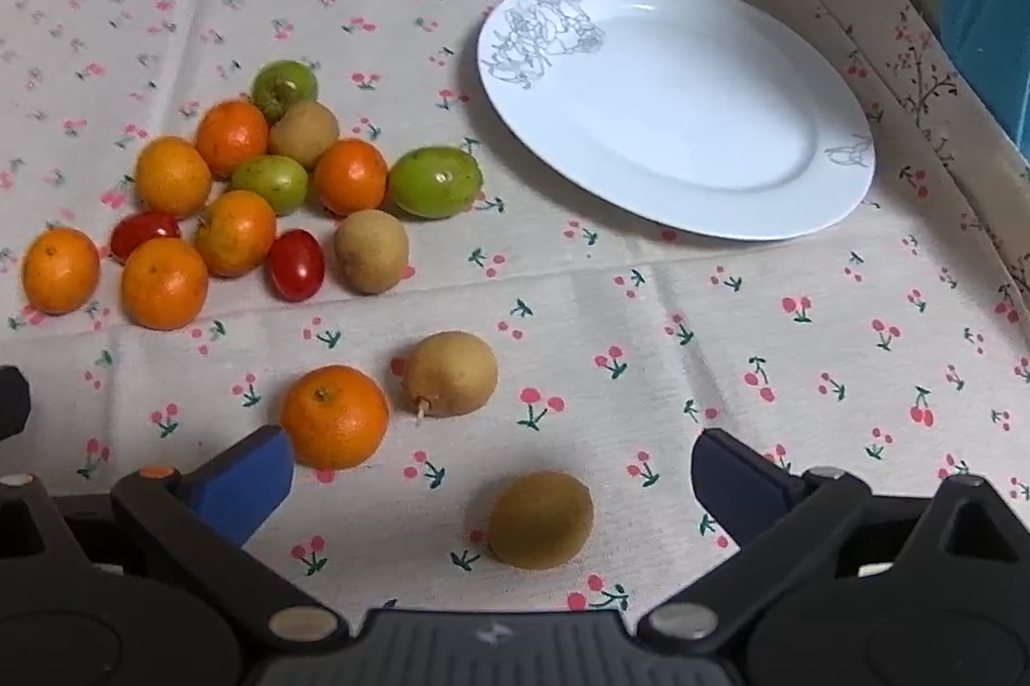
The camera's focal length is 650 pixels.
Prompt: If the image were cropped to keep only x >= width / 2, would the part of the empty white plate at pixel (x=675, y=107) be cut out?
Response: no

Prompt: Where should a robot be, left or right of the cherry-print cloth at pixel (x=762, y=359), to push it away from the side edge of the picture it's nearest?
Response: right

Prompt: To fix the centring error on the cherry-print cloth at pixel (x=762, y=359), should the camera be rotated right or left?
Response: right

